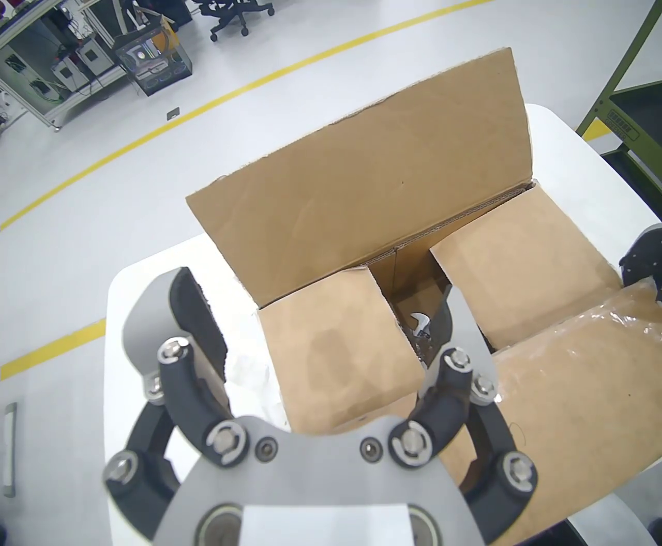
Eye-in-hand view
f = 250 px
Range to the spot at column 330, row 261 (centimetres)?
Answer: 24.8
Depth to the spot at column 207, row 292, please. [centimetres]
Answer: 46.8
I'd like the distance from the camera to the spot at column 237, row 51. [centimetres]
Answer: 202.4
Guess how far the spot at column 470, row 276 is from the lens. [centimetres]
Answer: 24.0
